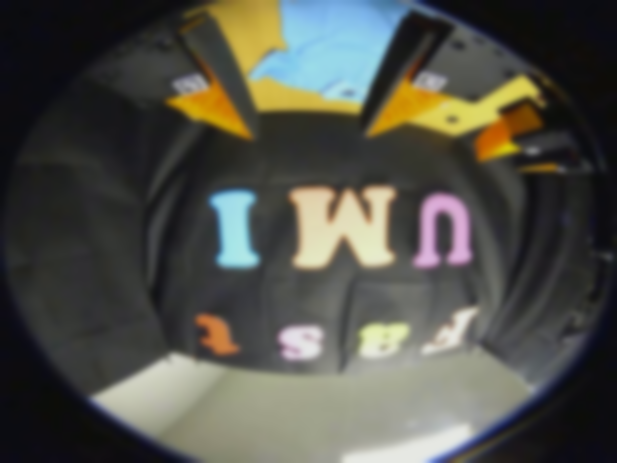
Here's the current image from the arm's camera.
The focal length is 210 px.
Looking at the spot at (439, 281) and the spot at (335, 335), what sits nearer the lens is the spot at (439, 281).
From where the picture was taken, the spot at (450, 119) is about 522 millimetres away.
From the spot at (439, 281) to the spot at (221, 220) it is 860 millimetres.
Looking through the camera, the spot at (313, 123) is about 651 millimetres away.
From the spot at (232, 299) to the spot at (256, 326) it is 174 millimetres.
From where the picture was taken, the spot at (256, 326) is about 793 millimetres away.
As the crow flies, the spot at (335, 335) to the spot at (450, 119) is 1103 millimetres.
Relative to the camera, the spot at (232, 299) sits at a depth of 772 millimetres.
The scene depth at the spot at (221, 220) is 699 millimetres.
